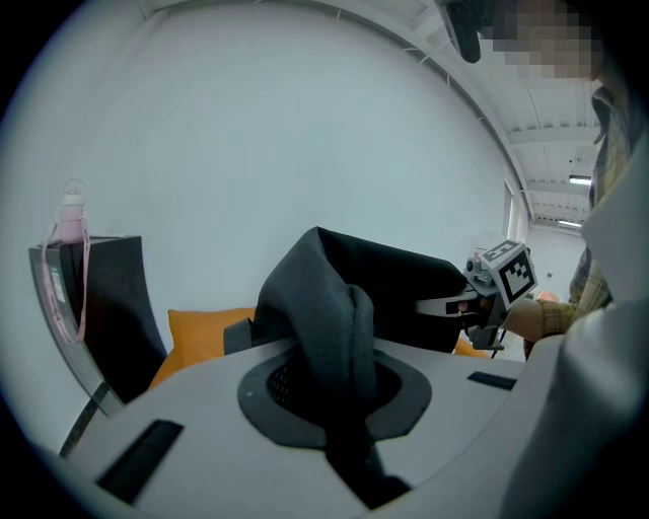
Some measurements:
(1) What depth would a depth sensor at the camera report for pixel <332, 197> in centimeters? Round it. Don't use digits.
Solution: Sixty-four centimetres
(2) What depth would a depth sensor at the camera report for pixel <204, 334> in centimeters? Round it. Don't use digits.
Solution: Forty-four centimetres
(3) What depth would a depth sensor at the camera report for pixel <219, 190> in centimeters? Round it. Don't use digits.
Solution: Forty-nine centimetres
